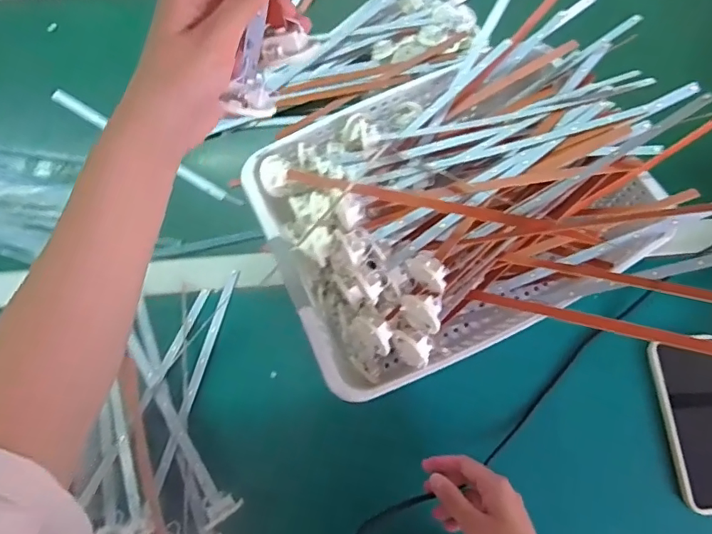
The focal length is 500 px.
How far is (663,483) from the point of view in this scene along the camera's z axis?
0.499 m

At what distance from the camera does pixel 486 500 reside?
418 millimetres

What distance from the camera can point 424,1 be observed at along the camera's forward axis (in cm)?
63.5

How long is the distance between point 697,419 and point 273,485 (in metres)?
0.432

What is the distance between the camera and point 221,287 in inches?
22.81

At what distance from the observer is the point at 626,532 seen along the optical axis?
48.8 cm

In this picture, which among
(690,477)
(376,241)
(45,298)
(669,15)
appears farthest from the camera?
(669,15)

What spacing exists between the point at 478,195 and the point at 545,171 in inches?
2.55

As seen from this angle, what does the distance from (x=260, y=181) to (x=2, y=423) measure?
259 millimetres

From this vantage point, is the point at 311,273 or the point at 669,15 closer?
the point at 311,273

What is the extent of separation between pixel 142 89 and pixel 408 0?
47.8cm

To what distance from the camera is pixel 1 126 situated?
816mm

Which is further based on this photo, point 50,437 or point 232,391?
point 232,391

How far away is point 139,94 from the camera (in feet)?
0.898

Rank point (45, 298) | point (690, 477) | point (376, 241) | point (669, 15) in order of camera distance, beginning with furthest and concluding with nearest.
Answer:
point (669, 15), point (690, 477), point (376, 241), point (45, 298)

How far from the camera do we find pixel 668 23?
0.679m

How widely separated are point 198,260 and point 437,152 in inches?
11.98

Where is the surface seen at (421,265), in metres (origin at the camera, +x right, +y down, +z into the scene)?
(0.054, -0.002, 0.400)

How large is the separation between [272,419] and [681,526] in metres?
0.418

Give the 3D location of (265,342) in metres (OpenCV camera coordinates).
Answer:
(-0.096, 0.079, 0.558)

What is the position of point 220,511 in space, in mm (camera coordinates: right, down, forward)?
(-124, 225, 498)

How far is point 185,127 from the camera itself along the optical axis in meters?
0.289

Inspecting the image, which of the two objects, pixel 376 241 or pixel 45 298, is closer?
pixel 45 298
